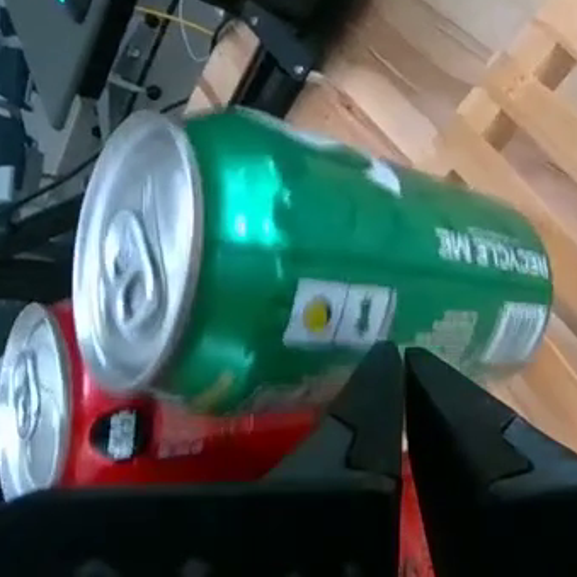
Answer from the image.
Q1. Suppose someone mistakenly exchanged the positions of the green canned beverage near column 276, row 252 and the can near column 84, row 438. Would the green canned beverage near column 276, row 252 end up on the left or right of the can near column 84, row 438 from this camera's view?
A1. left

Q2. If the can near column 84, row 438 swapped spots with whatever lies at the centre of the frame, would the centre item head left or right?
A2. left

